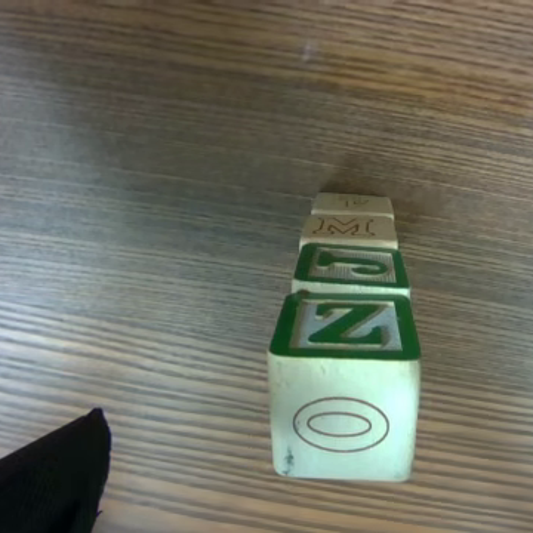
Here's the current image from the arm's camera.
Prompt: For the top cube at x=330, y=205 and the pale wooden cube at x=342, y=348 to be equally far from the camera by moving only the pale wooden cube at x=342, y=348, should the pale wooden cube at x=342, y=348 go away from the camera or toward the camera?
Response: away from the camera

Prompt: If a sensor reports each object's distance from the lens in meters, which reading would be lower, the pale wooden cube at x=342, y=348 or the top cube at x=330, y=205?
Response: the pale wooden cube

